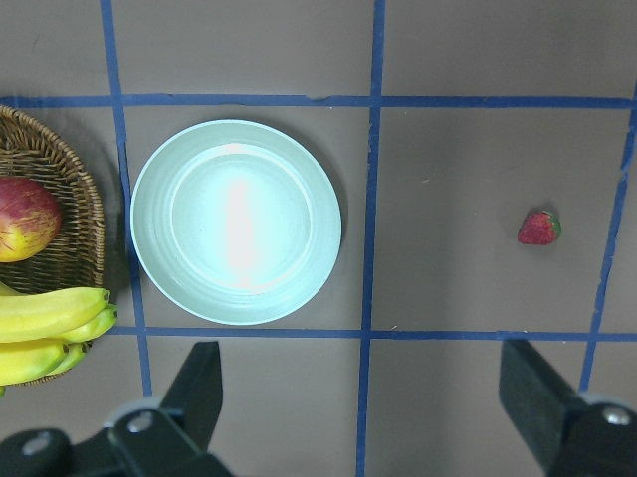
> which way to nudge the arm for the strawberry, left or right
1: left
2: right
2
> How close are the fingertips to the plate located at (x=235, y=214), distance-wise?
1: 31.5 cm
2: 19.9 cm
1
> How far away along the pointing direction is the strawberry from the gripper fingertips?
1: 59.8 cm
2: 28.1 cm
2
